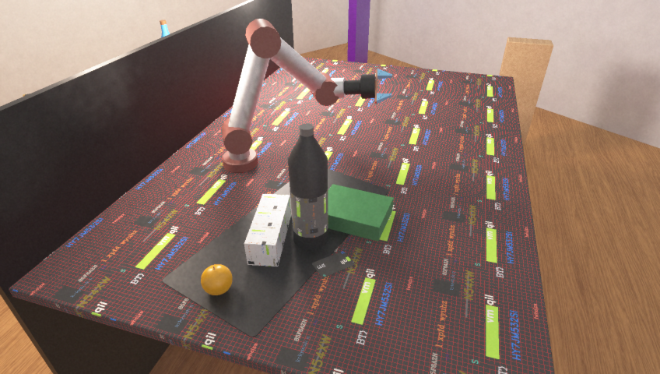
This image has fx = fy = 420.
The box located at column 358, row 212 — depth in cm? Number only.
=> 106.7
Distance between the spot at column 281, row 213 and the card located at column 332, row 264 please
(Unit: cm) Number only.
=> 17.8
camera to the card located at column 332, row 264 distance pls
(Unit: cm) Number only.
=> 97.7
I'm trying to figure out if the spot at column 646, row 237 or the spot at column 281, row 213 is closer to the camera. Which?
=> spot at column 281, row 213
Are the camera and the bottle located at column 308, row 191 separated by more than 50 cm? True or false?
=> true
